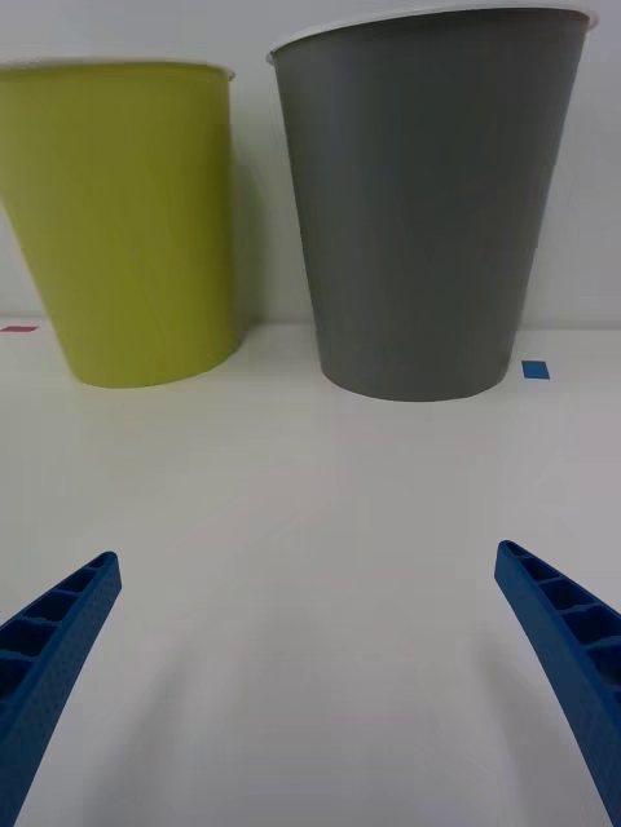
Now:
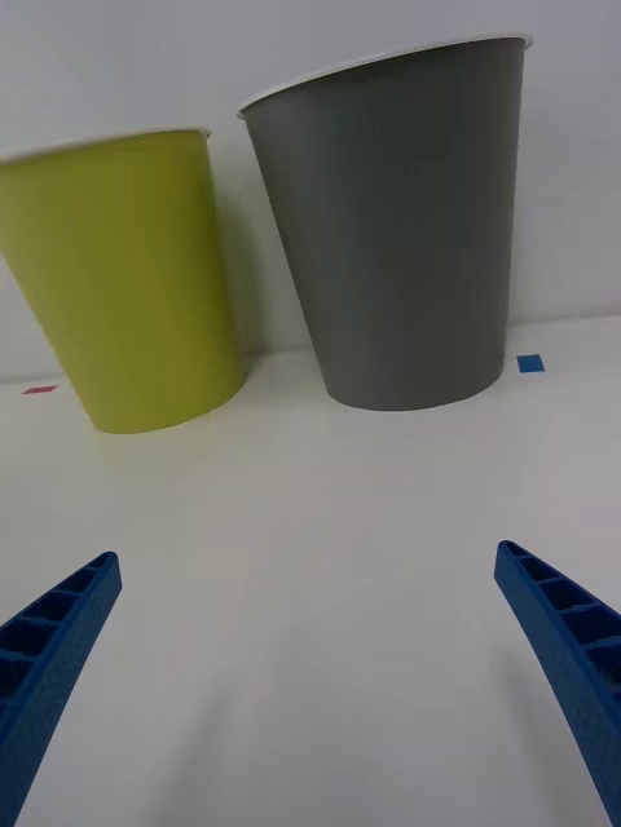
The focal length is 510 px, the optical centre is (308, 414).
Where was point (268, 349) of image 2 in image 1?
[265, 319]
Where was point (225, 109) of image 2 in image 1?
[253, 53]
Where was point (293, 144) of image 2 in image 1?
[322, 97]
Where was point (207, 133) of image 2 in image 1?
[231, 75]
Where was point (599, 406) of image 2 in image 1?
[604, 423]
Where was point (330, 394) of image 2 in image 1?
[326, 374]
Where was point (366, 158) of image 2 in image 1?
[400, 124]
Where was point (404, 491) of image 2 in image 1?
[392, 487]
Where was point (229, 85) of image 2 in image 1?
[260, 28]
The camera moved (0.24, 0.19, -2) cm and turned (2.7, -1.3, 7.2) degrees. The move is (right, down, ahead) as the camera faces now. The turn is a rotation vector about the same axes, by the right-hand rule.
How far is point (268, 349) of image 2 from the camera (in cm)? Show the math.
In image 1: (265, 319)
Lens distortion: small
Without the rotation = (265, 319) rotated by (-2.7, 1.3, -7.2) degrees = (267, 349)
Disparity in x = 267 - 268 = -1 px, too small to triangulate
Depth ≈ 58.9 cm
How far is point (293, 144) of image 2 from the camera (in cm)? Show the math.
In image 1: (322, 97)
Lens distortion: small
Without the rotation = (322, 97) rotated by (-2.7, 1.3, -7.2) degrees = (296, 129)
Disparity in y = 129 - 144 = -15 px
Pixels from centre = 129 - 414 = -285 px
Depth = (focal length × move down - pixels from centre × move ahead) / disparity = (510 × 0.19 - (-285) × (-2)) / (-15) = (96.9 - 570) / (-15) = -473.1 / (-15) = 31.5 cm
